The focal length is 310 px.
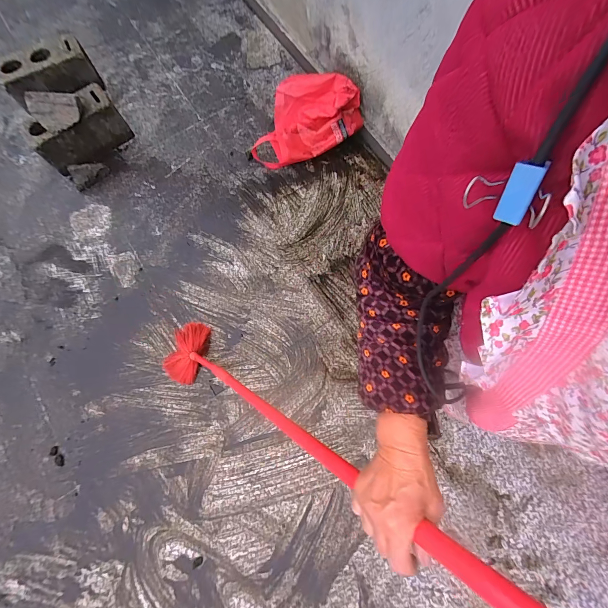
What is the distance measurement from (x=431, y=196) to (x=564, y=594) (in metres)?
1.566

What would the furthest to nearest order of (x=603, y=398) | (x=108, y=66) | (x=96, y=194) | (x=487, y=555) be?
(x=108, y=66) > (x=96, y=194) > (x=487, y=555) > (x=603, y=398)

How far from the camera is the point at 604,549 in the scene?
1.078 metres

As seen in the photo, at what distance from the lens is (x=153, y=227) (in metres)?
1.414

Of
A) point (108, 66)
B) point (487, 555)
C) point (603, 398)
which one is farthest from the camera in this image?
point (108, 66)

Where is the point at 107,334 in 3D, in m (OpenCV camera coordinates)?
(-0.838, 0.131, 1.311)

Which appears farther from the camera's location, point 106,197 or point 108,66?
point 108,66

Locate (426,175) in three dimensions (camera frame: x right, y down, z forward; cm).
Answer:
(7.9, -8.3, 19.9)

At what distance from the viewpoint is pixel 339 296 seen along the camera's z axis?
52.64 inches

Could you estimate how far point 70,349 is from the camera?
4.244 ft

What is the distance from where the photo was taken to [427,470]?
33.3cm

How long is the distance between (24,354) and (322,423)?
1265 millimetres

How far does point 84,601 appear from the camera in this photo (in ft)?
3.572

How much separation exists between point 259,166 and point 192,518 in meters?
1.527

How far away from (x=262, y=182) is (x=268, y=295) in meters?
0.581

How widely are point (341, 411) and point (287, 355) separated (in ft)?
1.001

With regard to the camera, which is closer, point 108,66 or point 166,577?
point 166,577

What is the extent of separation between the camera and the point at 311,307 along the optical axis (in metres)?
1.328

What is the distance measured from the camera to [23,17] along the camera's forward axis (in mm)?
1608

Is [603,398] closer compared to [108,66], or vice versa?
[603,398]

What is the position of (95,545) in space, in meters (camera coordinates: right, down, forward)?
(-0.765, 0.885, 1.128)

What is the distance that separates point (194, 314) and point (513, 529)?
145.4 centimetres

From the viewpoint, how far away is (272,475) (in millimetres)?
1167
